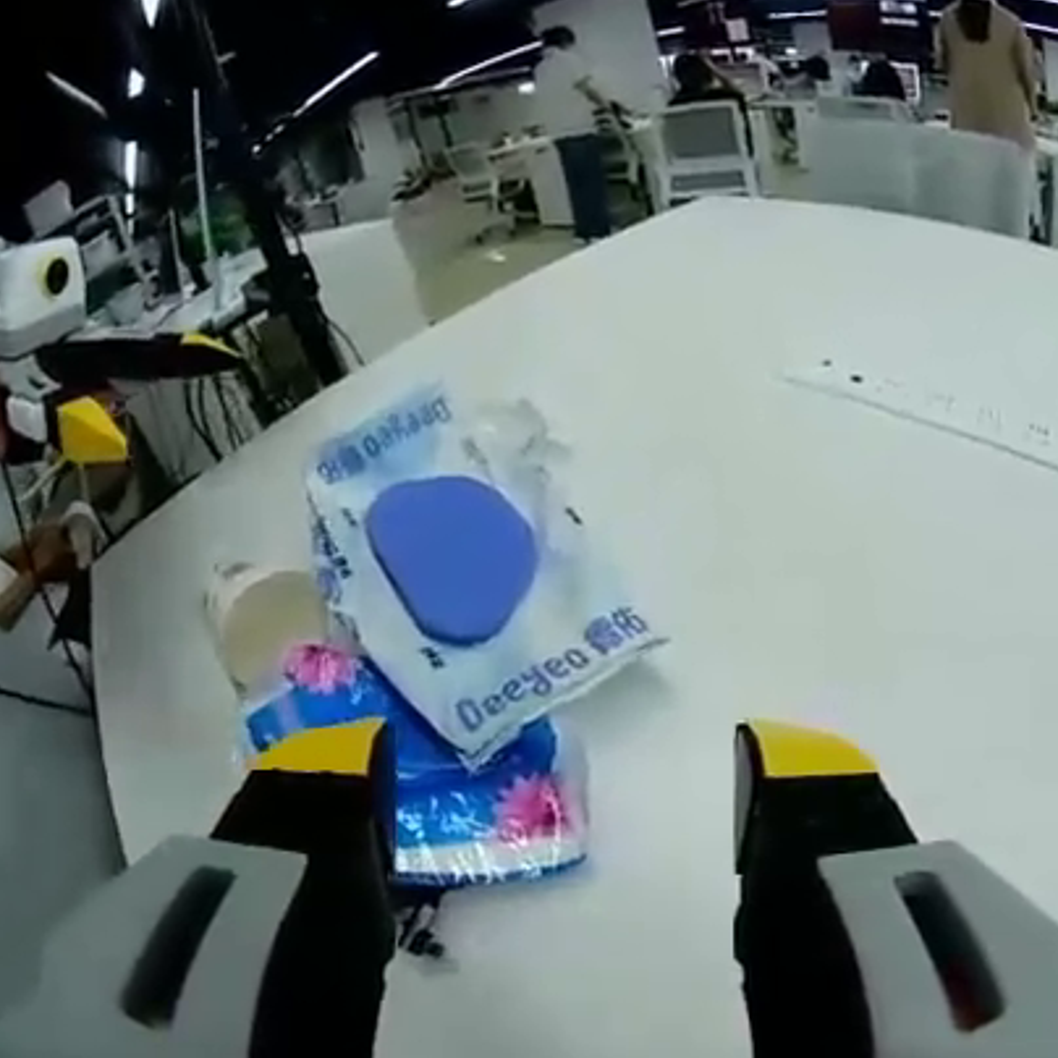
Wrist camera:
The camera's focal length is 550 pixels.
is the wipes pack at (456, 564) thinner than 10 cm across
no

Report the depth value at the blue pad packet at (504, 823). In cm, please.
It's 18.5 cm away.

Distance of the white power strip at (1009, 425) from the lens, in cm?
Close to 29.8 cm.

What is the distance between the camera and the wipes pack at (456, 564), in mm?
261 mm.

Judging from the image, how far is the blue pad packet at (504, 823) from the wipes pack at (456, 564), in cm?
My estimate is 12.4 cm.

